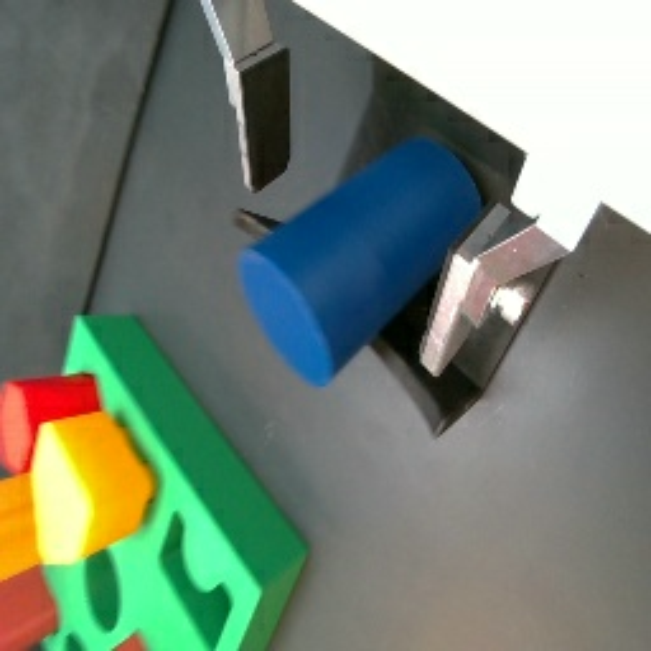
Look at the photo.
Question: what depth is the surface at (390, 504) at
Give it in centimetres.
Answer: 23.2 centimetres, roughly.

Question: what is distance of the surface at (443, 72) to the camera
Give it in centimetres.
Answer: Somewhere near 7.3 centimetres.

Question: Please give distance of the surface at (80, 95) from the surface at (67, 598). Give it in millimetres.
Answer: They're about 324 millimetres apart.

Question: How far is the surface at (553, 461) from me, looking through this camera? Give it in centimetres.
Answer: 18.6 centimetres or so.

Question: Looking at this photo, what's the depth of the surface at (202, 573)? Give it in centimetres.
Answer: Depth: 24.6 centimetres.

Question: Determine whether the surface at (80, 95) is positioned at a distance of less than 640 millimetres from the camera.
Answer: Yes.

